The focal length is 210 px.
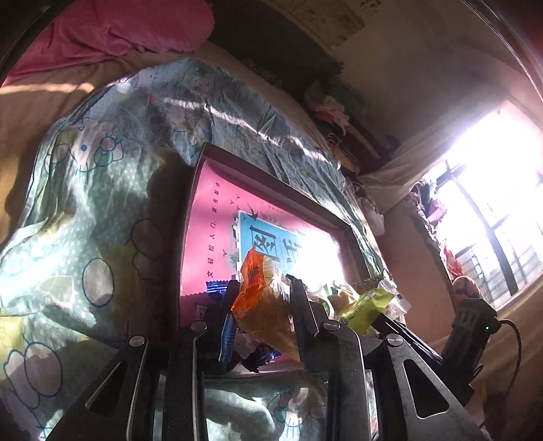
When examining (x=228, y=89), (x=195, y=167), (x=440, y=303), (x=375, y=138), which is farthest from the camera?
(x=375, y=138)

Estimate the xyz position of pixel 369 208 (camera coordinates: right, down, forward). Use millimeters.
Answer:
(764, -177, 1429)

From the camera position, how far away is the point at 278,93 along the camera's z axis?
1.150 metres

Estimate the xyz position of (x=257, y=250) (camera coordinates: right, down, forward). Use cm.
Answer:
(-1.0, 1.9, 22.4)

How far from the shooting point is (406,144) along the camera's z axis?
155.2 centimetres

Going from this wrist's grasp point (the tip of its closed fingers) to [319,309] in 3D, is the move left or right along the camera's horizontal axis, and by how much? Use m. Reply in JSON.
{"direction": "right", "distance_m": 0.025}

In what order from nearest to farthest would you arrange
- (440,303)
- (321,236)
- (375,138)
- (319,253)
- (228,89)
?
(319,253)
(321,236)
(228,89)
(440,303)
(375,138)

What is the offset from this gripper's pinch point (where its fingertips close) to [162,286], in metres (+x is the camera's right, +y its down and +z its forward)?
(-0.074, 0.004, 0.002)

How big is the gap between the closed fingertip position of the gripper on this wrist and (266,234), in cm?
12.2

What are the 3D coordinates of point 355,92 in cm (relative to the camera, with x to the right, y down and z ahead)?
(76.5, -120.3, 139.3)

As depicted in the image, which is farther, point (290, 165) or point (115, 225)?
point (290, 165)

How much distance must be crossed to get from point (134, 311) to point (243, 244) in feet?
0.423

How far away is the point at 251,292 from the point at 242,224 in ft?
0.421

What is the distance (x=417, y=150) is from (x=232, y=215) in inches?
77.78

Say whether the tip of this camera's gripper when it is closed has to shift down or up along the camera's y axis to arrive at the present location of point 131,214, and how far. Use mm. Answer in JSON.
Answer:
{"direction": "up", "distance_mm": 49}

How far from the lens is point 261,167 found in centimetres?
34.5

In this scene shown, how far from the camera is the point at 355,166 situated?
1.684m

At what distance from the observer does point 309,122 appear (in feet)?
3.674

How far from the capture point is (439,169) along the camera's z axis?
1815mm

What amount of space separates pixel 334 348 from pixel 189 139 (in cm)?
26.2

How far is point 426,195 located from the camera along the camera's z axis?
68.58 inches

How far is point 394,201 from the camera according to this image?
1664 millimetres

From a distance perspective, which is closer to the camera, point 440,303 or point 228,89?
point 228,89

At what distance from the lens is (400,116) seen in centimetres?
154.9

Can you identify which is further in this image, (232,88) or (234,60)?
(234,60)

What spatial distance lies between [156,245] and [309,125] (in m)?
1.132

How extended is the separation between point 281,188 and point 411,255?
5.450 feet
